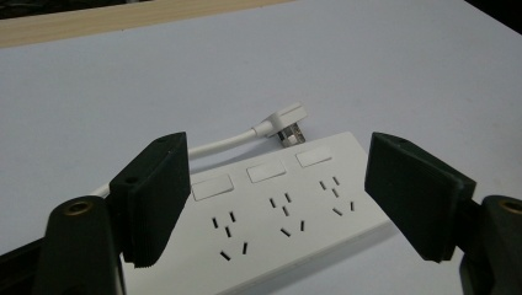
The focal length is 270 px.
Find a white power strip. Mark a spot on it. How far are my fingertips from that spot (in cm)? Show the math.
Where the fingertips would meet: at (283, 165), depth ≈ 11.4 cm
White power strip: at (277, 205), depth ≈ 19.7 cm
Forward = object depth - fingertip depth = 19.7 - 11.4 = 8.3 cm
Right of the fingertips ≈ 0.3 cm
Down from the fingertips ≈ 3.5 cm
Distance = √(forward² + right² + down²) = √(8.3² + 0.3² + 3.5²) = 9.0 cm
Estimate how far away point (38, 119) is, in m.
0.244
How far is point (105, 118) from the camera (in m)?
0.254
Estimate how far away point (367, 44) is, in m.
0.374
